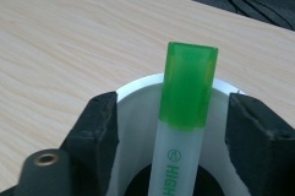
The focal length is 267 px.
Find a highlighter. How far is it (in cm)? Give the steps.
Position in the image: (184, 114)
Edge pixels: (156, 135), (202, 141)
Span in pixels = √((202 - 156)² + (141 - 135)²) = 46 px
True span ≈ 1.7 cm
Depth = focal length · true span / span in pixels = 267 · 1.7 / 46 = 9.9 cm
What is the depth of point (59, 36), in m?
0.341
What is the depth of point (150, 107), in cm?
14.5
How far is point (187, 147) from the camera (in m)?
0.099
